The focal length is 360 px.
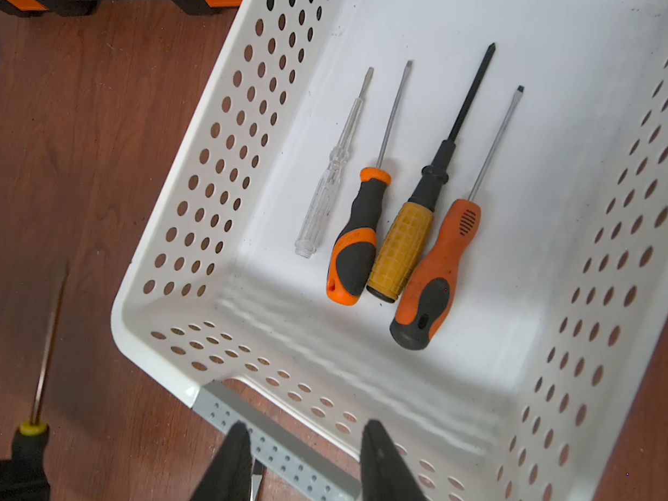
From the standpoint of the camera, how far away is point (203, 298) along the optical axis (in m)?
0.245

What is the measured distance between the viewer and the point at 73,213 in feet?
0.999

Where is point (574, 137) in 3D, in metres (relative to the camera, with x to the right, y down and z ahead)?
(0.136, -0.061, 0.216)

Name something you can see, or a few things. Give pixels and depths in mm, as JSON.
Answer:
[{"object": "bin", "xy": [194, 171], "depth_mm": 194}]

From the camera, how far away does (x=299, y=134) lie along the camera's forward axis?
0.844ft

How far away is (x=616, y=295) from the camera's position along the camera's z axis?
0.151 metres

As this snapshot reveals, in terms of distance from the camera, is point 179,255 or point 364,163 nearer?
point 179,255

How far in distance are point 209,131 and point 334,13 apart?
0.437 feet

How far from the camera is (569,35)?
0.726 ft

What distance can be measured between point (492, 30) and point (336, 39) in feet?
0.336

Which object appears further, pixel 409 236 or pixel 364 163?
pixel 364 163

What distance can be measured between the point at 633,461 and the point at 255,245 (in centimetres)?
23.5

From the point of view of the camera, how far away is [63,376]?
0.286m

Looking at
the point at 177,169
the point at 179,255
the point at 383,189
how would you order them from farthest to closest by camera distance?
the point at 383,189 > the point at 179,255 > the point at 177,169

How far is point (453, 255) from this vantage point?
0.210m

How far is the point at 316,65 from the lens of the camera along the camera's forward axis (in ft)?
0.847

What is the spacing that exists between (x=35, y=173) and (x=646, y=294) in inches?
17.33

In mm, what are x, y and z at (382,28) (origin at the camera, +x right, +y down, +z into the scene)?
(33, -144, 250)
